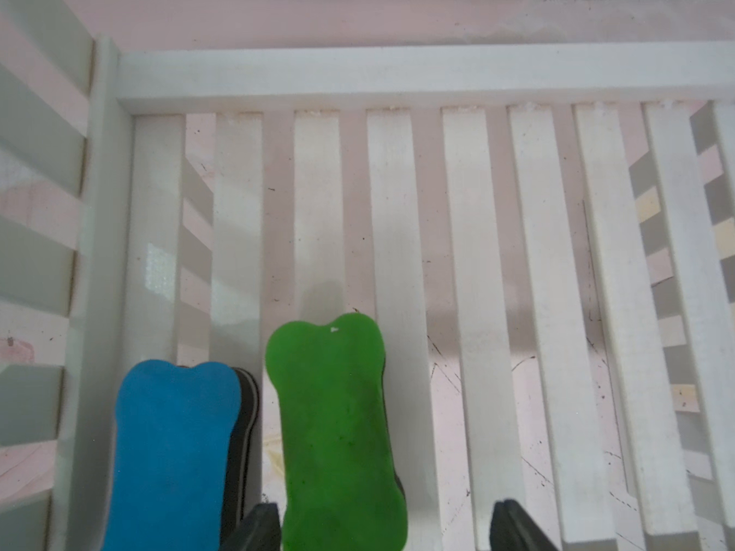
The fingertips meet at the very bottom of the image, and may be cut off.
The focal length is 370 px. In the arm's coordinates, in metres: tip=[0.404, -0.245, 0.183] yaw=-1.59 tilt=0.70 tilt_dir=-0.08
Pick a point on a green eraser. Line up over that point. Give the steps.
Green eraser: at (334, 444)
Where the gripper would land: (383, 508)
Offset right in the picture ~ -0.015 m
Offset up in the picture ~ 0.017 m
Picture right, in the arm's axes = (cos(yaw), sin(yaw)) = (cos(-1.59), sin(-1.59)) = (-0.019, -1.000)
Picture up, in the arm's axes = (-sin(yaw), cos(yaw)) = (1.000, -0.019)
Move = offset right * picture right + offset up * picture up = -0.015 * (-0.019, -1.000) + 0.017 * (1.000, -0.019) = (0.017, 0.015) m
Target = tip + move = (0.404, -0.245) + (0.017, 0.015) = (0.421, -0.230) m
Distance to move = sqrt(0.017**2 + 0.015**2) = 0.023 m
Already lined up (within 0.02 m)? 0.023 >= 0.02, so no
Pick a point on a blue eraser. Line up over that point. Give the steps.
Blue eraser: at (168, 489)
Where the gripper would land: (383, 508)
Offset right in the picture ~ -0.064 m
Offset up in the picture ~ 0.005 m
Picture right, in the arm's axes = (cos(yaw), sin(yaw)) = (cos(-1.59), sin(-1.59)) = (-0.019, -1.000)
Picture up, in the arm's axes = (-sin(yaw), cos(yaw)) = (1.000, -0.019)
Move = offset right * picture right + offset up * picture up = -0.064 * (-0.019, -1.000) + 0.005 * (1.000, -0.019) = (0.006, 0.064) m
Target = tip + move = (0.404, -0.245) + (0.006, 0.064) = (0.410, -0.181) m
Distance to move = sqrt(0.006**2 + 0.064**2) = 0.064 m
Already lined up (within 0.02 m)? 0.064 >= 0.02, so no
